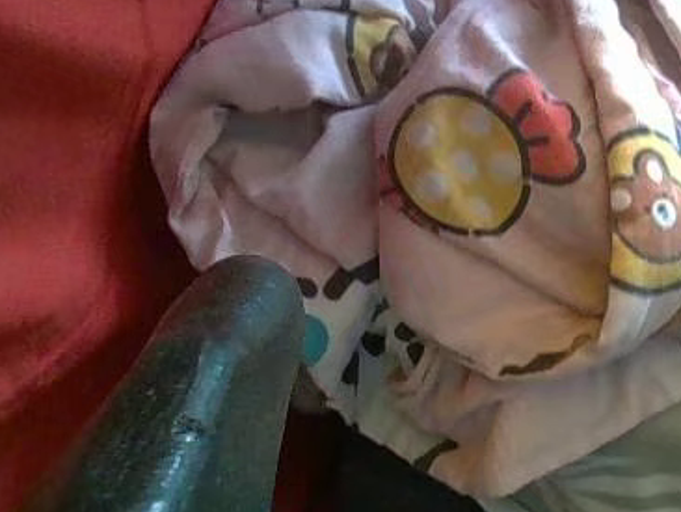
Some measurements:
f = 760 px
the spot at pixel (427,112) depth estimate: 0.351 m
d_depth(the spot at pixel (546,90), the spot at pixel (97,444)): 0.280 m
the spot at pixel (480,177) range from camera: 0.342 m
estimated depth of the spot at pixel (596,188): 0.322 m
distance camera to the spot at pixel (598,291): 0.315 m
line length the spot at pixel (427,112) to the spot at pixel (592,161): 0.080 m
